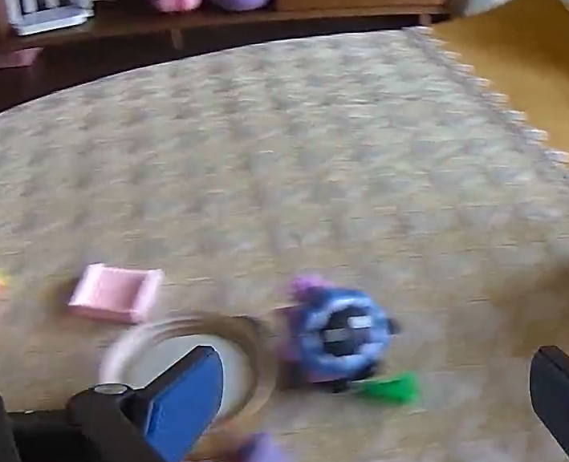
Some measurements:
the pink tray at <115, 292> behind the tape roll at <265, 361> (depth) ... 87mm
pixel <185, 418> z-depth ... 115mm
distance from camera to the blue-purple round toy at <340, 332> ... 275mm
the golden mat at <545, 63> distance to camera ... 588mm
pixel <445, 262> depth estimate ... 367mm
